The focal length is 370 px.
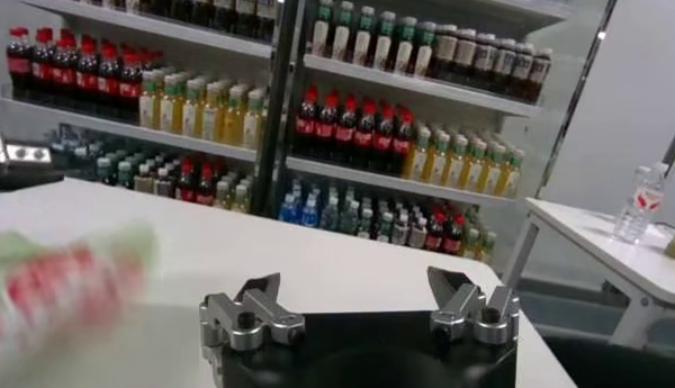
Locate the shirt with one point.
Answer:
(61,286)

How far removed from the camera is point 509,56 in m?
1.288

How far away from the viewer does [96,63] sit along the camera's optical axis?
1.286 m

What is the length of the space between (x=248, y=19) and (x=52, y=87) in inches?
28.19

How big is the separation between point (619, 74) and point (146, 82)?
6.922 feet

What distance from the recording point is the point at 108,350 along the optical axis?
0.336 metres

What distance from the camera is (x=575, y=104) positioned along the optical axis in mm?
1215

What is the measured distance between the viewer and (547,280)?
220.1 centimetres

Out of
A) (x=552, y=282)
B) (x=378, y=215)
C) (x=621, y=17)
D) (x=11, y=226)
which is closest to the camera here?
(x=11, y=226)

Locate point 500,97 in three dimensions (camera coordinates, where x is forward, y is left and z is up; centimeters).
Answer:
(132.8, -58.7, 34.8)

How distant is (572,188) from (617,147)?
298mm

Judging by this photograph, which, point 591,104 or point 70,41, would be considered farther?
point 591,104

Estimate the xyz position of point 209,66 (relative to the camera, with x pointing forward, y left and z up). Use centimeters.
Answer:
(153.6, 52.0, 51.7)

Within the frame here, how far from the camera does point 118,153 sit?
4.860ft

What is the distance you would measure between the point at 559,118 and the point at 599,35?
11.44 inches

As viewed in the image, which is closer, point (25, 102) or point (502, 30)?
point (25, 102)

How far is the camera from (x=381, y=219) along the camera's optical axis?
1.426 meters

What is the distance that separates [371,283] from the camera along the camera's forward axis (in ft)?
1.736
